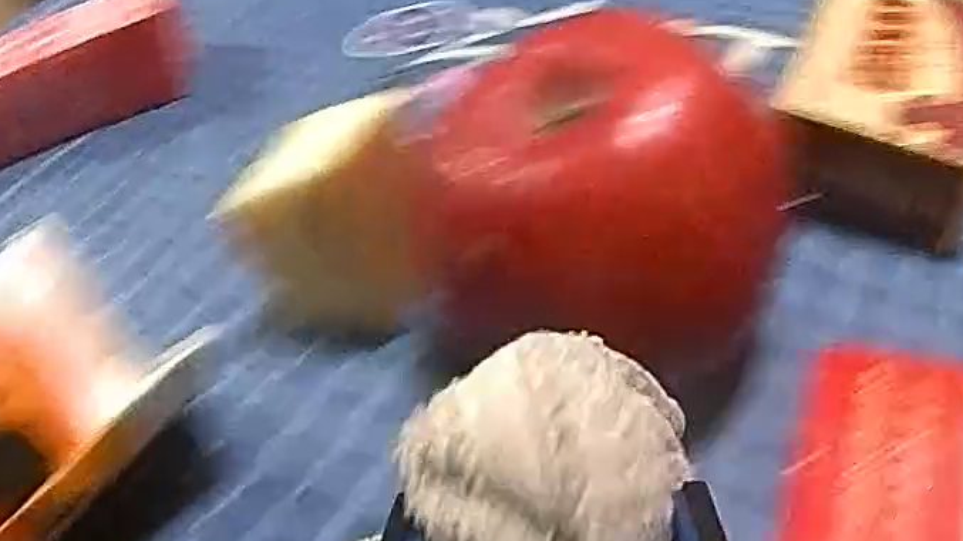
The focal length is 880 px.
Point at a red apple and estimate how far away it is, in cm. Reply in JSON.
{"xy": [598, 182], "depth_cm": 14.5}
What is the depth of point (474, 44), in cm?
30.0
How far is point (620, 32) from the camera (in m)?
0.163
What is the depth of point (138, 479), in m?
0.176
